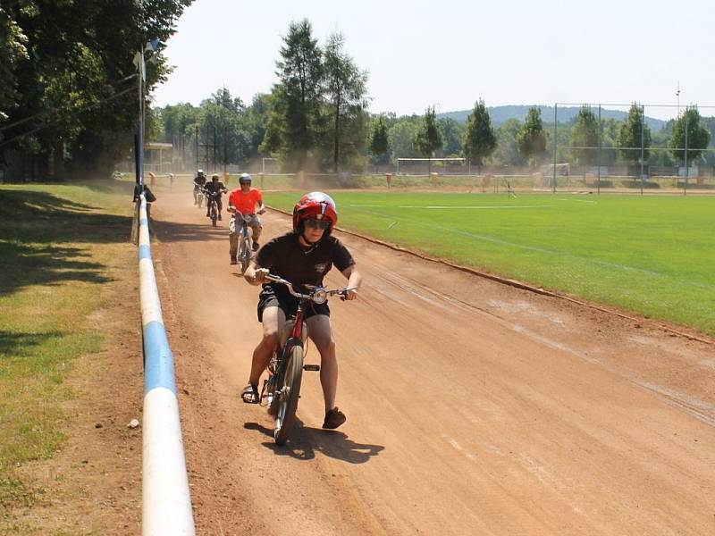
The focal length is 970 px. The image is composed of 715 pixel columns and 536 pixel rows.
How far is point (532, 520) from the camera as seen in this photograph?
229 inches

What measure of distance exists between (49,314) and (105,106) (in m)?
25.1

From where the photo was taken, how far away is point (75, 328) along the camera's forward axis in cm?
1209

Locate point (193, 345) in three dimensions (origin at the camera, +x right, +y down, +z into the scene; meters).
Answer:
(-1.95, 0.92, 11.50)

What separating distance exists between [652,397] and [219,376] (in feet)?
14.0

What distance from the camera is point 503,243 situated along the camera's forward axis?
26.2 m

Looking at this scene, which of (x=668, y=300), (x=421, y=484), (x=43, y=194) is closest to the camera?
(x=421, y=484)

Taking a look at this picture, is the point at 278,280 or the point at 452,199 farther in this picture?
the point at 452,199

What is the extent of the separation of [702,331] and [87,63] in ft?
100

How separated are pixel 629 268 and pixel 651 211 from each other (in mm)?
27997

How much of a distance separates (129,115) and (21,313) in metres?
25.9

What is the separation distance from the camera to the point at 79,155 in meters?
74.6

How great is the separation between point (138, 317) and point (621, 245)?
54.8 ft

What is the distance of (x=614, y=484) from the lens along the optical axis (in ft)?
21.4

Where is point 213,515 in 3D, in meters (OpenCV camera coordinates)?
(-0.84, 1.44, 5.61)

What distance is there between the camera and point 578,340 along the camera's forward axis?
12242mm

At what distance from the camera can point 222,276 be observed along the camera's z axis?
18.7 meters

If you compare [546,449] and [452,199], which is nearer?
[546,449]

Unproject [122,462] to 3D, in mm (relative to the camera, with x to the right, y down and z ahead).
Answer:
(-1571, 1301, 6473)

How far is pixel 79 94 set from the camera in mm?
38906

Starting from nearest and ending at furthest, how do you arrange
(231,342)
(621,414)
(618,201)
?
(621,414) < (231,342) < (618,201)

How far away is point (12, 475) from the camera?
608 cm
